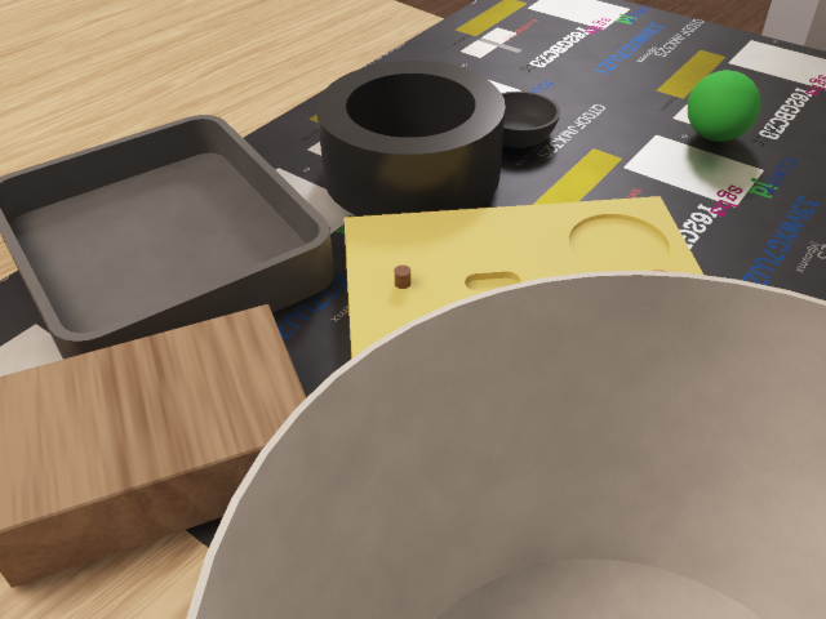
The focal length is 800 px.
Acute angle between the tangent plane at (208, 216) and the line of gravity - 90°
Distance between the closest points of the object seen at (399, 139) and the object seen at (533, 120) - 0.5 cm
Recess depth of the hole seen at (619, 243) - 0.3 cm
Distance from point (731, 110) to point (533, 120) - 12.4 cm
